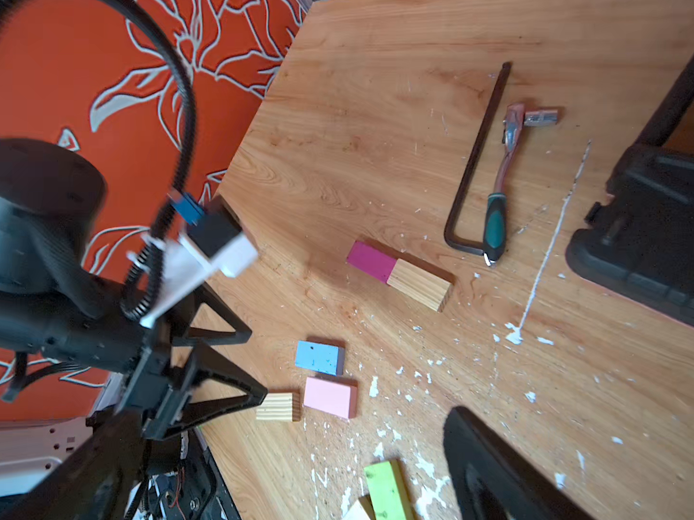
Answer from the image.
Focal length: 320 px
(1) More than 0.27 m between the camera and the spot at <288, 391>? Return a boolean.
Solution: True
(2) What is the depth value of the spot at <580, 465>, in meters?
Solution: 0.270 m.
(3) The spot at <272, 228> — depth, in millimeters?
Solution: 509 mm.
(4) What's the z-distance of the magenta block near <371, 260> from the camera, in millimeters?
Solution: 384 mm.
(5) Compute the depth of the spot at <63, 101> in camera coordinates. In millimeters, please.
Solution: 436 mm.
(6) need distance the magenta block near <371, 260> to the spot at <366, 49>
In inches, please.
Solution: 13.2 in.
